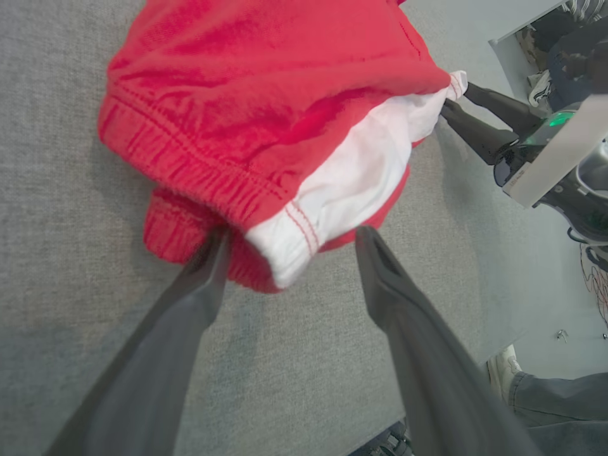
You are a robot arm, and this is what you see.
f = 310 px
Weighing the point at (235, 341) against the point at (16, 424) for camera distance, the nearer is the point at (16, 424).
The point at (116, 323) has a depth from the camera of 4 inches.
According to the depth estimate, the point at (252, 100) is 4 inches from the camera.
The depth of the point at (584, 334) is 70 inches.
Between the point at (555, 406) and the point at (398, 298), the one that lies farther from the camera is the point at (555, 406).
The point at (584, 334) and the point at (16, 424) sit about 95 inches from each other.
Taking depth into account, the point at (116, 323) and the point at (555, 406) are 41 inches apart.
